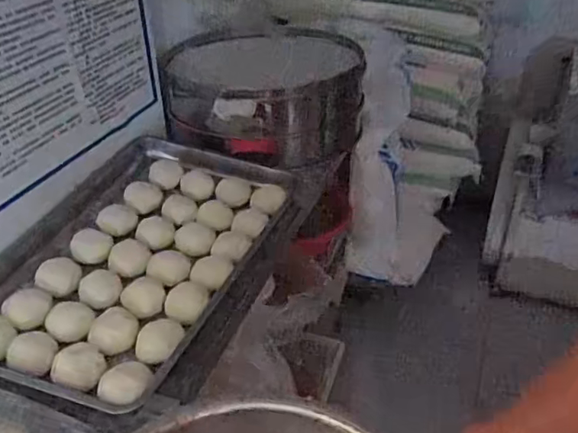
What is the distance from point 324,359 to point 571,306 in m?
0.860

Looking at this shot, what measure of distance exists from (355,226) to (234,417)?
1.227m

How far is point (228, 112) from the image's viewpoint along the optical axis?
3.696 feet

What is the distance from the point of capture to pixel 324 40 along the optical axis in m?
1.487

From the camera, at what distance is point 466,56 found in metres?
1.742

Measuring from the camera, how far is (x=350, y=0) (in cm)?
172.5

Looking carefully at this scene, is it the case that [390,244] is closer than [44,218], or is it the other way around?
[44,218]

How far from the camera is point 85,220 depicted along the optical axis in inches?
41.85

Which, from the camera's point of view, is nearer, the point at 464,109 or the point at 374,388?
the point at 374,388

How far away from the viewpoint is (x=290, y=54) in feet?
5.043

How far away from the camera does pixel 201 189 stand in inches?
43.43

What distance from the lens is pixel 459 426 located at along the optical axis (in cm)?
164.4

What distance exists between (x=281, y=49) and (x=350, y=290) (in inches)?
28.39

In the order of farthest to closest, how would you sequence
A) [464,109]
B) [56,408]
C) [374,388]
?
1. [464,109]
2. [374,388]
3. [56,408]

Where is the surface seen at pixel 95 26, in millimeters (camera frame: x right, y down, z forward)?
(-365, -360, 1025)

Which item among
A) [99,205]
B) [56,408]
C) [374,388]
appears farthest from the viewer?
[374,388]

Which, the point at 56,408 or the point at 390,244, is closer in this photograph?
the point at 56,408

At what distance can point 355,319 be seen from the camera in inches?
66.17

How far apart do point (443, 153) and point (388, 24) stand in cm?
48.1

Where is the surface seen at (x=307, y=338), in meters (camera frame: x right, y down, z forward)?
(0.047, 0.321, 1.477)

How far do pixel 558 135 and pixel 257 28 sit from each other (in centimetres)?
100.6

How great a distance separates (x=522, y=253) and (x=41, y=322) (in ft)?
5.042

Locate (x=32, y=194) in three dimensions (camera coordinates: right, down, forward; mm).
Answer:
(-451, -40, 947)
